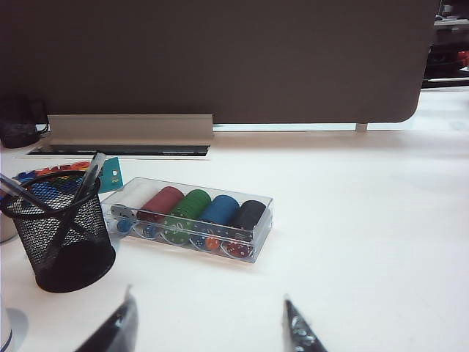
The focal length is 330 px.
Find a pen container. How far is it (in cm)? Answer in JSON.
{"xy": [70, 254], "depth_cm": 33.4}
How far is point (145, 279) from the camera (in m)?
0.355
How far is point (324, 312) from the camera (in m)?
0.309
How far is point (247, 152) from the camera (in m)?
0.645
